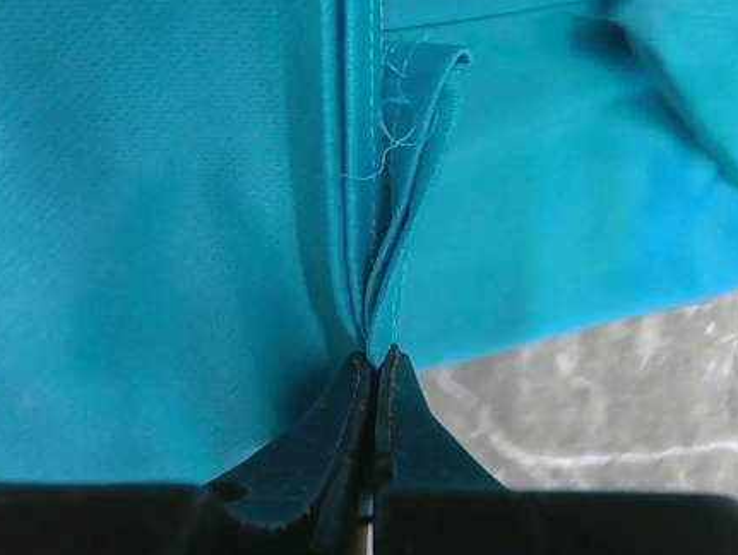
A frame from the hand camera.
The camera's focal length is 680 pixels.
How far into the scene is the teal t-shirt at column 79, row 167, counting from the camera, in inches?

Maybe 5.8 in.

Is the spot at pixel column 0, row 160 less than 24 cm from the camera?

Yes.

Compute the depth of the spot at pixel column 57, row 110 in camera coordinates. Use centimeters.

It's roughly 14.1 cm from the lens.

